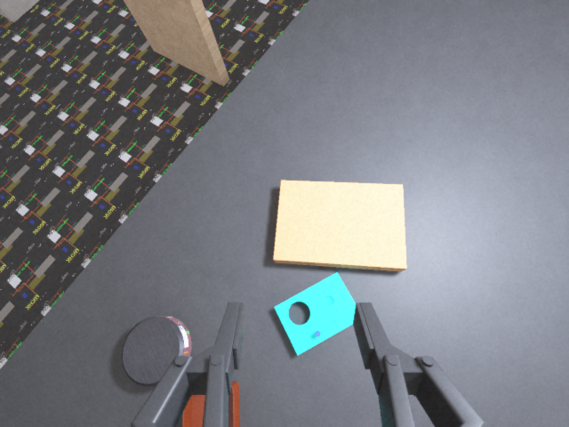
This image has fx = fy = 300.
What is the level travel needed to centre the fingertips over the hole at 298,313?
1.3 cm
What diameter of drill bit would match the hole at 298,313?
3.1 cm
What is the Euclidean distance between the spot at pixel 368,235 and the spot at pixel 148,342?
33.0 cm
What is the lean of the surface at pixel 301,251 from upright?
90 deg
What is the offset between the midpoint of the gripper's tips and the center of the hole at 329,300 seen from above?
3.5 cm
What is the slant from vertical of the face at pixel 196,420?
89 deg
